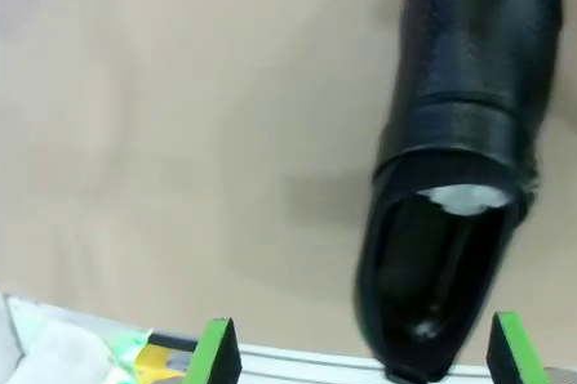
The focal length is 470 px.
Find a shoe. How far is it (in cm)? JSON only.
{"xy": [456, 177], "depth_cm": 17.8}
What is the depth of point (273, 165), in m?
0.286
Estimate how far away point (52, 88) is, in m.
0.280
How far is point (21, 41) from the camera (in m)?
0.270
